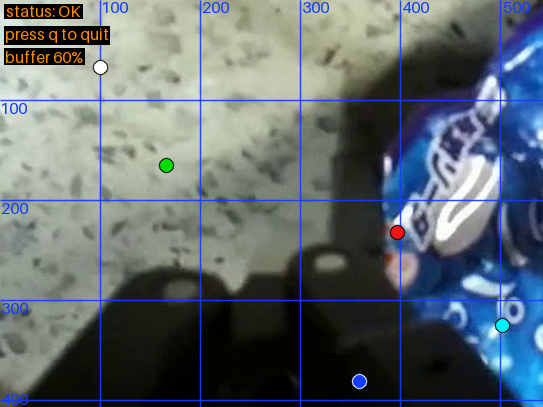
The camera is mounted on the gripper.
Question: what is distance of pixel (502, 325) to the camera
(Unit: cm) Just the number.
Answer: 15.7

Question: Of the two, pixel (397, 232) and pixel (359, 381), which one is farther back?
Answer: pixel (397, 232)

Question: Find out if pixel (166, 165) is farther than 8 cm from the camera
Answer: Yep.

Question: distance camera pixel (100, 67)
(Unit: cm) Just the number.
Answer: 17.1

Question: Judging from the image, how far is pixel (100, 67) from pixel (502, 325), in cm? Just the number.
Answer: 8.2

